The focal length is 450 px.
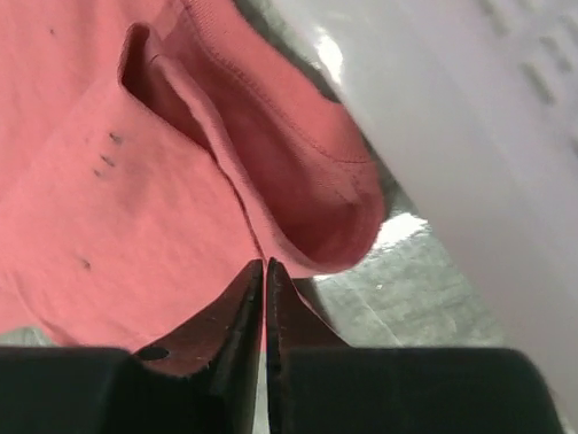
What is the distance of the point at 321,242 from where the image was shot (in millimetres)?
173

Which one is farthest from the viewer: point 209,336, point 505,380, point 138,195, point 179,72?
point 138,195

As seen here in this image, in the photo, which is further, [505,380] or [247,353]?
[247,353]

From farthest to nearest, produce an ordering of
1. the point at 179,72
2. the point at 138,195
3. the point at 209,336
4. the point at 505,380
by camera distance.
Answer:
the point at 138,195
the point at 179,72
the point at 209,336
the point at 505,380

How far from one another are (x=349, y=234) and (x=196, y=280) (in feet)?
0.28

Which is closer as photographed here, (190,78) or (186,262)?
(190,78)

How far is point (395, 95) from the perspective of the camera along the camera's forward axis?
5.2 centimetres

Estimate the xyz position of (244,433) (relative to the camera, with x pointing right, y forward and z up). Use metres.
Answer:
(-0.008, 0.078, -0.037)

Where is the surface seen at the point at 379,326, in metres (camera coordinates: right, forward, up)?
(0.038, 0.191, -0.046)

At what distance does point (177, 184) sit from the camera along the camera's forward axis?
18.6cm

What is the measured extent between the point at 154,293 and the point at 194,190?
2.91 inches

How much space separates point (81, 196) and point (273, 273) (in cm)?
12.1

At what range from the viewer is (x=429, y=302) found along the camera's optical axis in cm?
17.6

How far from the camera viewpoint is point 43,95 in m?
0.22

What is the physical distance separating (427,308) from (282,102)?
97 millimetres

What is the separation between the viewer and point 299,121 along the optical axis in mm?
161

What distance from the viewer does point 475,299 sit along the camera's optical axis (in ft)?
0.55

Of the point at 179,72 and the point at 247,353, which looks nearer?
the point at 247,353

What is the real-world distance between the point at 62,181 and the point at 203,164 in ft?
0.25

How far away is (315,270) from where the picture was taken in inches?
6.22

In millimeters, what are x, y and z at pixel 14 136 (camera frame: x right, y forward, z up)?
(-150, 241, 44)

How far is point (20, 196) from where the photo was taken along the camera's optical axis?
0.23 m

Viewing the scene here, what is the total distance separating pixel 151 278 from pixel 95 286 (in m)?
0.05
